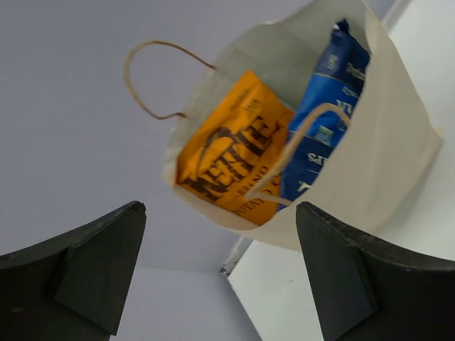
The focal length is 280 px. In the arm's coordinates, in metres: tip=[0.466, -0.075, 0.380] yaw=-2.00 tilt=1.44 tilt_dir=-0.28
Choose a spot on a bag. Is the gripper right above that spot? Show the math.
Bag: pixel (397, 163)
Where the gripper would land: (442, 269)
Error right in the image ≈ 0.020 m, ignoring height (the point only appears left of the landing spot because of the viewpoint)
Error up in the image ≈ 0.106 m
Image right, in the arm's axes = (cos(yaw), sin(yaw)) = (cos(-2.00), sin(-2.00)) = (-0.416, -0.909)
Image up, in the arm's axes = (-sin(yaw), cos(yaw)) = (0.909, -0.416)
Move = error right × image right + error up × image up = 0.020 × (-0.416, -0.909) + 0.106 × (0.909, -0.416) = (0.088, -0.062) m
New position = tip + move = (0.466, -0.075) + (0.088, -0.062) = (0.554, -0.137) m
Length of the move = √(0.088² + (-0.062)²) = 0.108 m
Lined up (within 0.02 m)? 0.108 ≥ 0.02, so no
